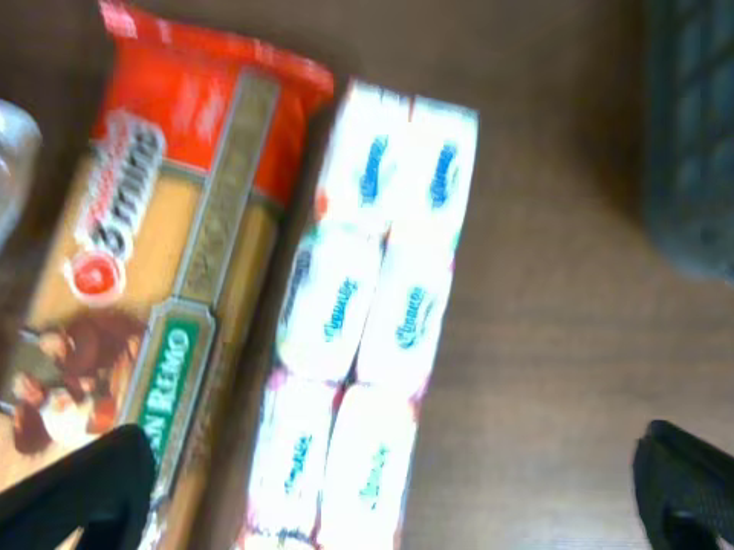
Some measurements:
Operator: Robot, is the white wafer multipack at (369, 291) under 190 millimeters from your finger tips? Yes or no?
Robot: yes
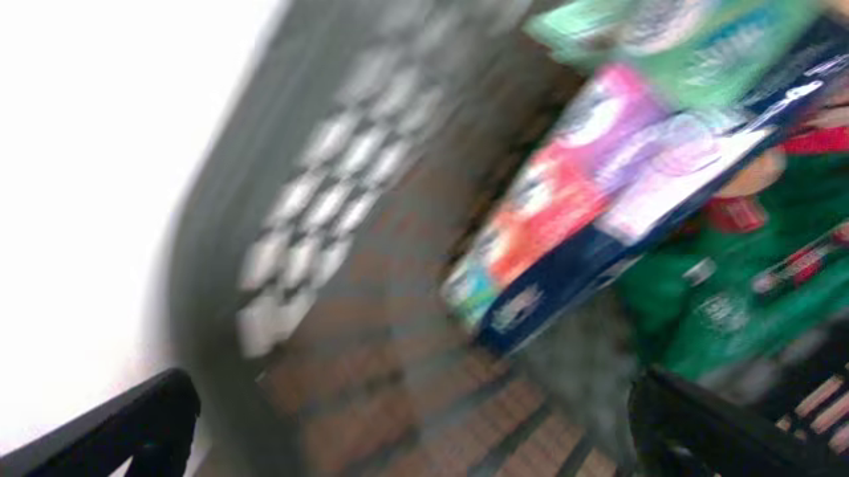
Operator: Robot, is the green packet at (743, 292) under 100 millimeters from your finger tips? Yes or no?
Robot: no
